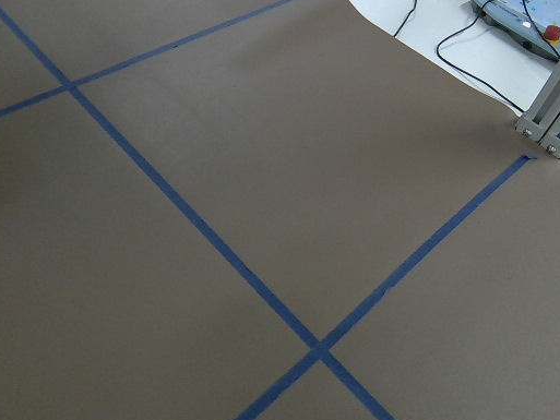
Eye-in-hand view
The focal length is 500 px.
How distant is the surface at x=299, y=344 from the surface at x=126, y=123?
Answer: 30.0 centimetres
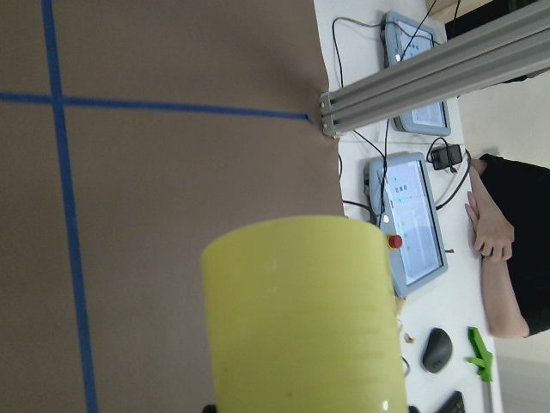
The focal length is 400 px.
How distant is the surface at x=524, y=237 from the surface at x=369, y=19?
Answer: 73.5 centimetres
